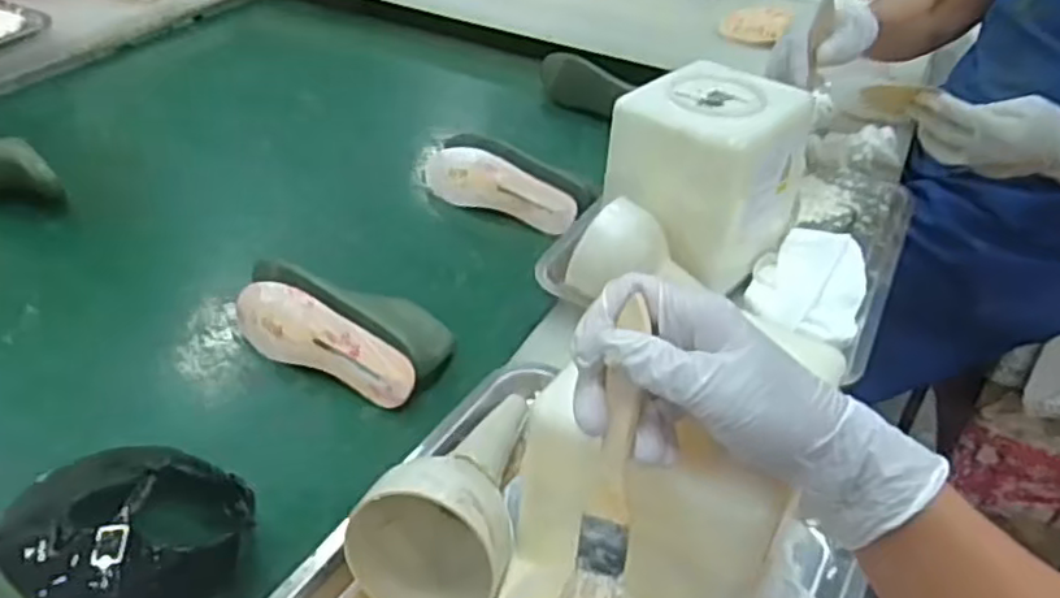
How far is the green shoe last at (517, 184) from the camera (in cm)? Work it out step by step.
Opposite edges: (422, 153), (590, 205)
Real size ≈ 20.2 cm
Size in pixels = √((590 - 422)² + (205 - 153)²) = 176 px
Focal length ≈ 830 px
Depth = focal length · real size / size in pixels = 830 · 20.2 / 176 = 95.3 cm
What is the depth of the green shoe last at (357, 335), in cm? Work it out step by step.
Opposite edges: (242, 288), (438, 373)
Real size ≈ 19.0 cm
Size in pixels = √((438 - 242)² + (373 - 288)²) = 214 px
Depth = focal length · real size / size in pixels = 830 · 19.0 / 214 = 73.7 cm
